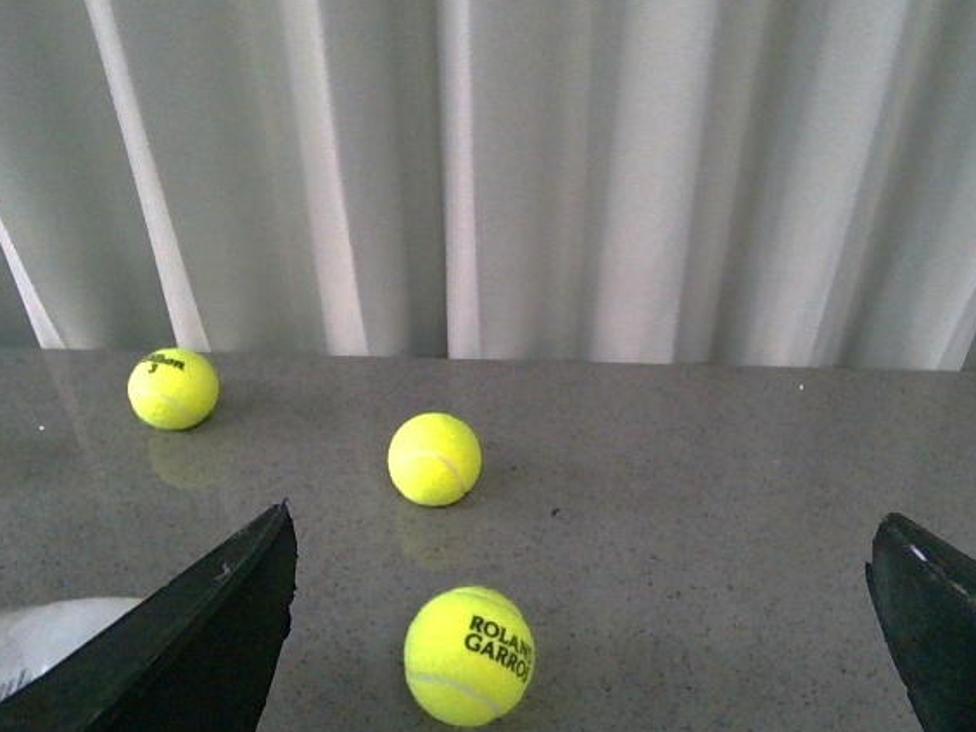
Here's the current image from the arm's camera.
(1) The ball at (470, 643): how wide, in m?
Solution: Around 0.065 metres, I'd say.
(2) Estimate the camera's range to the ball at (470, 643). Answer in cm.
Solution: 33.2 centimetres, roughly.
